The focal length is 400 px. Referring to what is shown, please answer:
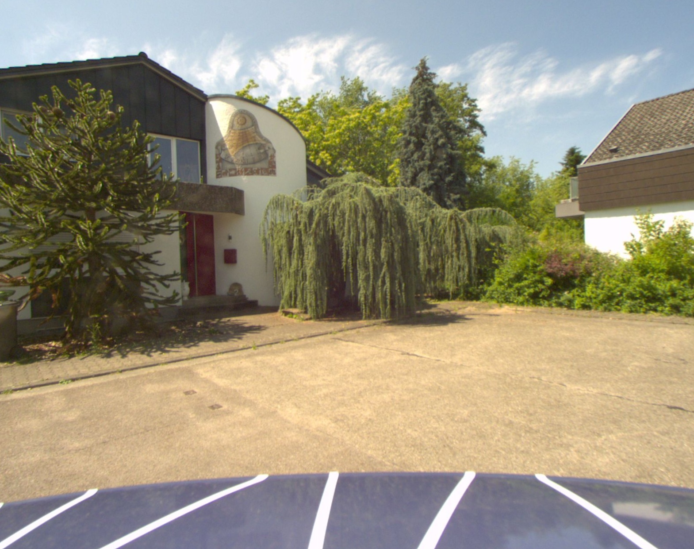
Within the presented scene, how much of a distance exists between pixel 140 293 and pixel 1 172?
3.69 metres

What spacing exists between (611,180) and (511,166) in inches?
1890

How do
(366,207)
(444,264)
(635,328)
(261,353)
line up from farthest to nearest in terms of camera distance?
(444,264) > (366,207) > (635,328) > (261,353)

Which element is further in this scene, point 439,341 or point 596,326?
point 596,326

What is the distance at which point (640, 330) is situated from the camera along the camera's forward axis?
7429mm

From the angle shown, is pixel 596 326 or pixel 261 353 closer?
pixel 261 353

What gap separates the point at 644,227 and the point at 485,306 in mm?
4363

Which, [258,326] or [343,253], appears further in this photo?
[258,326]

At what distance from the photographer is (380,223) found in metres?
9.03

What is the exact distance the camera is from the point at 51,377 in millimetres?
5889

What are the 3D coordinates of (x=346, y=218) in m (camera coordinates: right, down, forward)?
(-0.03, -1.19, 8.46)

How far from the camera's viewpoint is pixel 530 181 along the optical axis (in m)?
57.8

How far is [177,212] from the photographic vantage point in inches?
406

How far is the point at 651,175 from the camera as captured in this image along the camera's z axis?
11664mm

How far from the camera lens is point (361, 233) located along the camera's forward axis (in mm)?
8515

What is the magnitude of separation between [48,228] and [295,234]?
542 cm

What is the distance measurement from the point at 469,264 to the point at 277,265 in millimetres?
6083

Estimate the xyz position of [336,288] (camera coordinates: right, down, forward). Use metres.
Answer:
(-0.33, 0.40, 11.59)

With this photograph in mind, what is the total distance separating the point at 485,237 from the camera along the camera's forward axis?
13253mm

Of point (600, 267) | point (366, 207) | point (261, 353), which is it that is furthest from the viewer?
point (600, 267)

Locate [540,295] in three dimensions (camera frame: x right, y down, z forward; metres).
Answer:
(5.16, 0.55, 10.99)

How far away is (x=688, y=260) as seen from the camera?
8896 mm

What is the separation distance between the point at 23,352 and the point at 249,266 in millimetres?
5933
